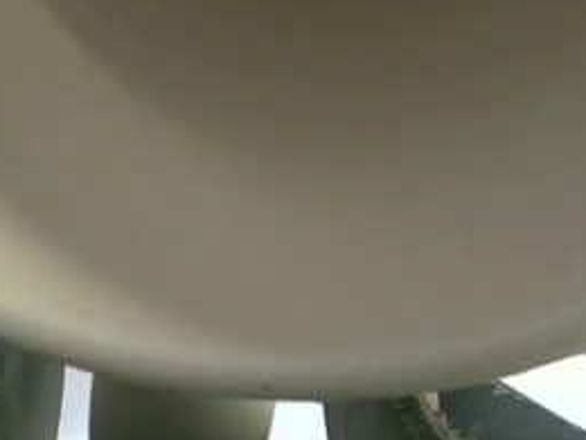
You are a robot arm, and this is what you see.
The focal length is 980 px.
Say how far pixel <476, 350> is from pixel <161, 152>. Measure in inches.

~1.3 inches

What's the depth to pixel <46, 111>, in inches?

~3.4 inches

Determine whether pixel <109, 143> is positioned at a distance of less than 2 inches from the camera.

no

